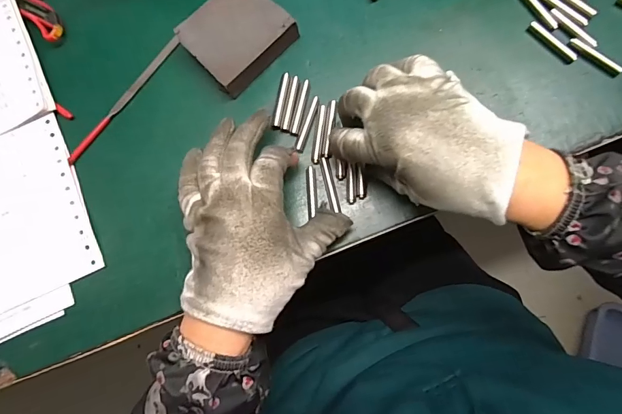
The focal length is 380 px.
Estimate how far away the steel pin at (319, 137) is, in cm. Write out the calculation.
Edges: (323, 104), (315, 164)
Physical span ≈ 4.9 cm
Span in the image = √((323 - 315)² + (164 - 104)²) = 61 px
Depth = focal length · physical span / span in the image = 380 · 4.9 / 61 = 30.5 cm
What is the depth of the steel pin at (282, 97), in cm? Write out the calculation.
Edges: (287, 72), (275, 128)
Physical span ≈ 4.8 cm
Span in the image = √((287 - 275)² + (128 - 72)²) = 57 px
Depth = focal length · physical span / span in the image = 380 · 4.8 / 57 = 32.0 cm
